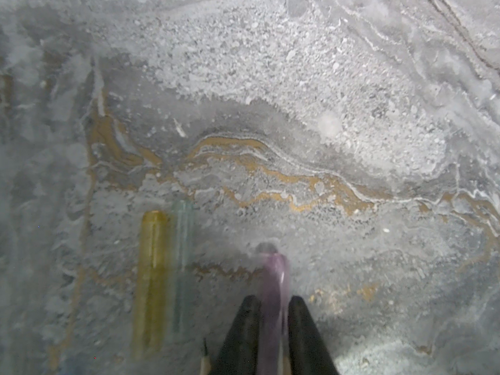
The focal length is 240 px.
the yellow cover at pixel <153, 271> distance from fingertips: 49 mm.
